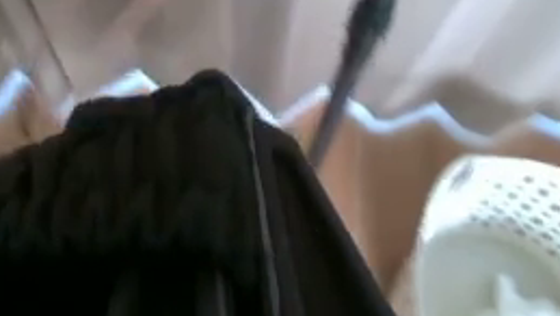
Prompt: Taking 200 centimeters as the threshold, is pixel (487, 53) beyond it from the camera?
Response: no

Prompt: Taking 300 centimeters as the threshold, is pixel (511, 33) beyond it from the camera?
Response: no

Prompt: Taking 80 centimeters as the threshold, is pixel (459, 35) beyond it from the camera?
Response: yes

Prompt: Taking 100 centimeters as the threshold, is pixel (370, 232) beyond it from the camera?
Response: yes

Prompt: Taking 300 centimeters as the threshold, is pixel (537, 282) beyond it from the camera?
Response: no

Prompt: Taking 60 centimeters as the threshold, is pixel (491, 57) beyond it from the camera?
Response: yes

